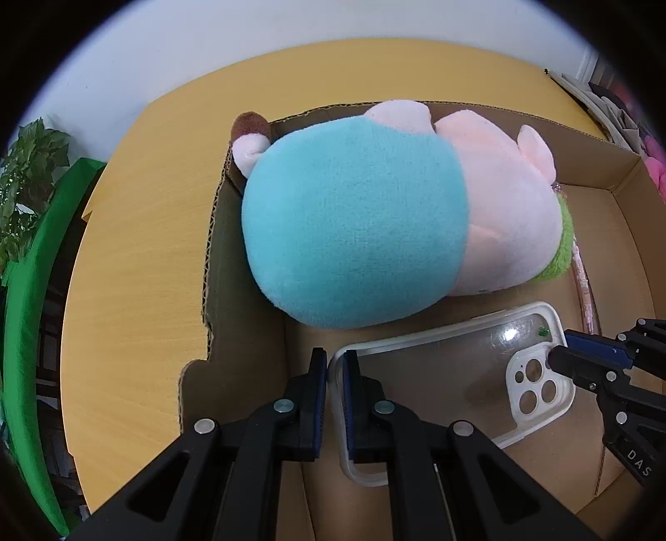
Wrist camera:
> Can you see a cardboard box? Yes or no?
yes
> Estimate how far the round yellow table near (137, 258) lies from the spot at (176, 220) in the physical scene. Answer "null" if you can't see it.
about 6.1 cm
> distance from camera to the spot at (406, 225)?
about 8.2 cm
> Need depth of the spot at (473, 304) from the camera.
about 15.3 cm
